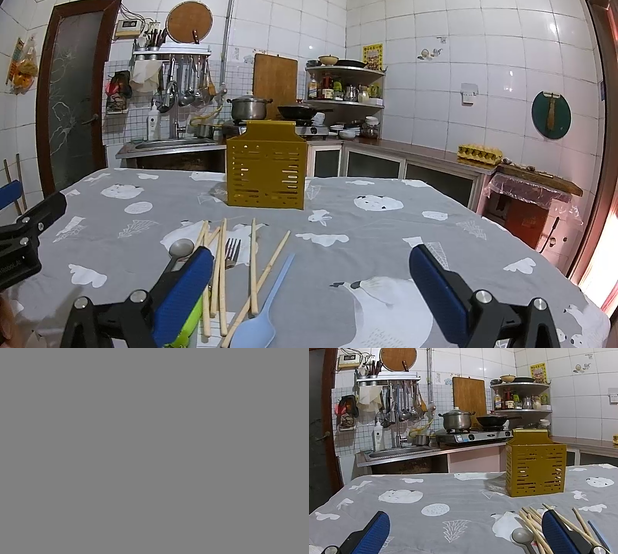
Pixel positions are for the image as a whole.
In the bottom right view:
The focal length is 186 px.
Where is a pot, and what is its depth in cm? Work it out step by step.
Position in the image: (457, 420)
Edges: (442, 421), (471, 416)
Size in the image = sqrt((471 - 442)^2 + (421 - 416)^2) = 29 px
Real size ≈ 25.1 cm
Depth = focal length * real size / size in the image = 186 * 25.1 / 29 = 161.0 cm
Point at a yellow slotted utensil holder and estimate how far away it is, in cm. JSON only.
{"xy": [535, 468], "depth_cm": 43.6}
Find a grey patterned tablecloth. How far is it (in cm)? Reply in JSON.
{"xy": [434, 539], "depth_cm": 28.3}
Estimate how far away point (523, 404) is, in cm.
208.3
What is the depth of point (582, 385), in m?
1.648
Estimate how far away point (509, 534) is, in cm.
29.1
